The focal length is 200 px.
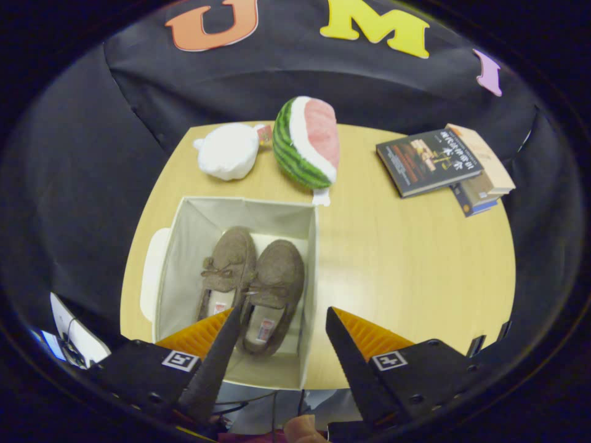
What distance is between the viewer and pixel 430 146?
0.405m

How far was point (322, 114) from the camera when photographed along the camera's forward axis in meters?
0.401

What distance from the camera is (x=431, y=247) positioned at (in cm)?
37.7

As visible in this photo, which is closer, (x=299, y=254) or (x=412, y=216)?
(x=299, y=254)

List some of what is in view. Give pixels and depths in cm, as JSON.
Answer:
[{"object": "watermelon plush", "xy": [305, 143], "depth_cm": 35.8}, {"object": "light wooden table", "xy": [414, 265], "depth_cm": 36.2}, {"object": "white plush", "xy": [228, 152], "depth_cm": 38.5}, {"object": "open storage box", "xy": [180, 246], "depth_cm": 24.7}]

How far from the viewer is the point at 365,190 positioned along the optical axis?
1.473ft

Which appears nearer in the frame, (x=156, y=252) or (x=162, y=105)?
(x=156, y=252)

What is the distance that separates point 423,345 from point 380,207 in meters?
0.405

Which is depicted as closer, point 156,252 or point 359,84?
point 156,252

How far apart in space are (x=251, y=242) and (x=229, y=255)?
0.161ft

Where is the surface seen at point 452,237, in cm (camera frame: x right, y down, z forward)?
(39.7, 4.4, 38.2)

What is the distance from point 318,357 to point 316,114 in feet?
1.897

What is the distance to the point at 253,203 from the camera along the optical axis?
0.256 meters

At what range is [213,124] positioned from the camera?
23.46 inches

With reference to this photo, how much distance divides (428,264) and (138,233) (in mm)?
724

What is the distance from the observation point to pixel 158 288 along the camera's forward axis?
19.0cm

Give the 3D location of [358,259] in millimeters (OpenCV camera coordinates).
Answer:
(126, 87, 374)

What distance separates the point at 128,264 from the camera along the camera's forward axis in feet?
1.207
